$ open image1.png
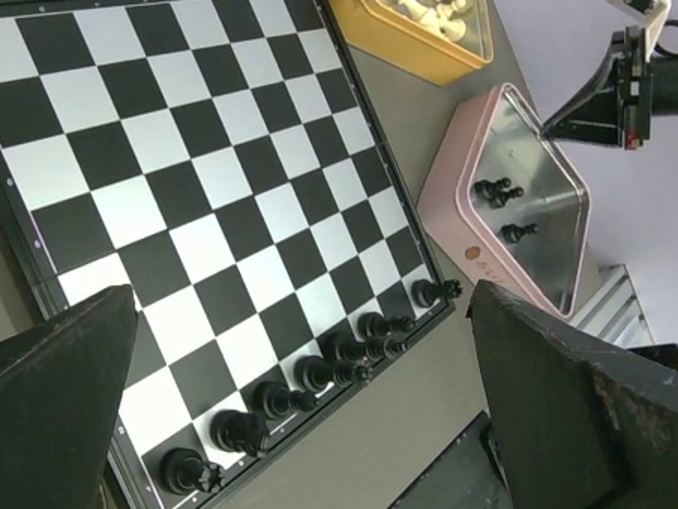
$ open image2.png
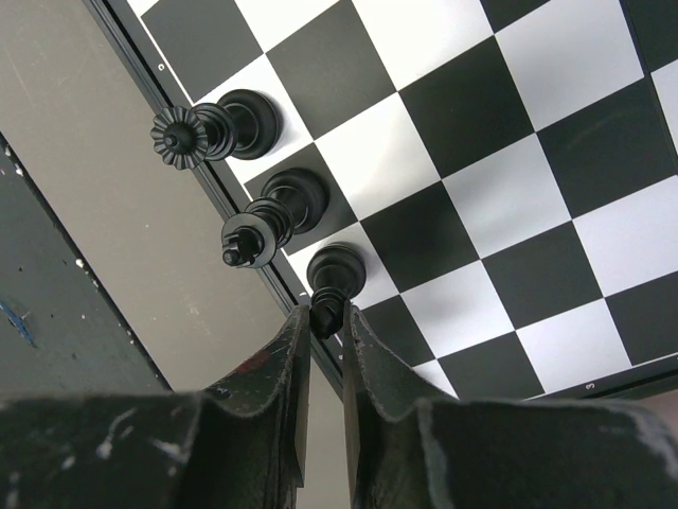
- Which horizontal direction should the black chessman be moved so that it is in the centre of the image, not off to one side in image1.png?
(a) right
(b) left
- (a) right
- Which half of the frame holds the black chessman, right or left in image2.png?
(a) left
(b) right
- (a) left
